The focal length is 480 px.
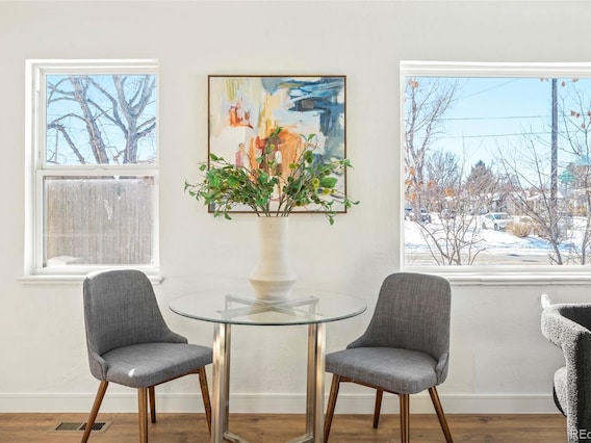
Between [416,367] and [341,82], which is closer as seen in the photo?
[416,367]

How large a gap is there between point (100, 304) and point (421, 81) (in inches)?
86.6

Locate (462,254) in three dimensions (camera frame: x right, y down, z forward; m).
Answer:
(1.02, 0.20, 2.90)

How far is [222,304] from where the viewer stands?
7.24 feet

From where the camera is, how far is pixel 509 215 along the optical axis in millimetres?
2887

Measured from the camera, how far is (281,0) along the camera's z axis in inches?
108

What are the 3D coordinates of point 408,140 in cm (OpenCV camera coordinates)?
(69, -49, 290)

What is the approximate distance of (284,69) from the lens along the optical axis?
9.00 feet

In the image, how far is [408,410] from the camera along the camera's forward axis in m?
2.05

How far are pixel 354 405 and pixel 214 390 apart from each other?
3.21 feet

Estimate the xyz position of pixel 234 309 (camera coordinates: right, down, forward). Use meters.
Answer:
(-0.27, 0.39, 2.10)

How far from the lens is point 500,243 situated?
289cm

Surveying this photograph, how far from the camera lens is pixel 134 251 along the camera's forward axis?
2893mm

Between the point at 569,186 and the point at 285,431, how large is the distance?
221 cm

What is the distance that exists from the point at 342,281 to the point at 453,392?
3.00 feet

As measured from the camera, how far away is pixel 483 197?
114 inches

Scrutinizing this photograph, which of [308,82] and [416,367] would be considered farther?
[308,82]

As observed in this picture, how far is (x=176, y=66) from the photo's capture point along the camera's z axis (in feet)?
9.04

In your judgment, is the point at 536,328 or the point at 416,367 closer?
the point at 416,367

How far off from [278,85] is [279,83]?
1 cm

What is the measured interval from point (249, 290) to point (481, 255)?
1.45m
